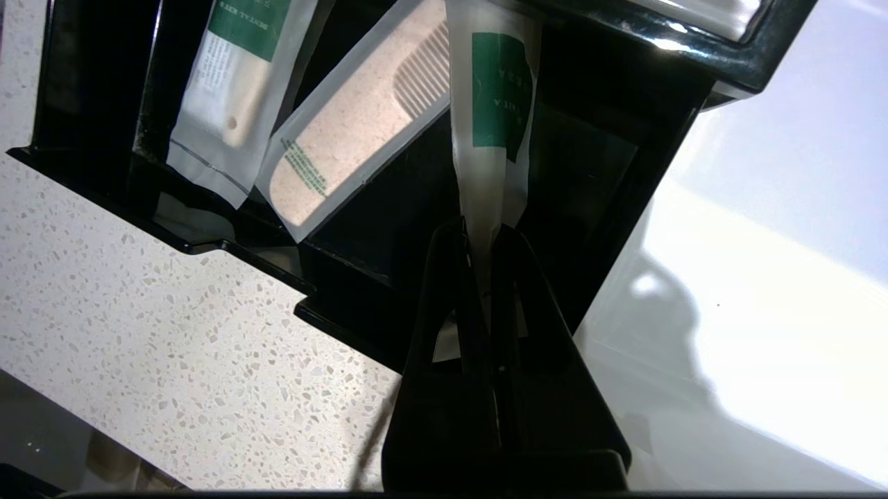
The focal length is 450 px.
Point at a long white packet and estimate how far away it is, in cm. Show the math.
Location: (254, 35)
Edges: (190, 74), (280, 105)
Size in pixels = √((280 - 190)² + (105 - 74)²) = 95 px
Actual size ≈ 3.7 cm
Distance = focal length × actual size / size in pixels = 450 × 3.7 / 95 = 17.5 cm
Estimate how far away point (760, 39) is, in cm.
9.1
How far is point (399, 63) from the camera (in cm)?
15.6
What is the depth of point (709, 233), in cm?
16.9
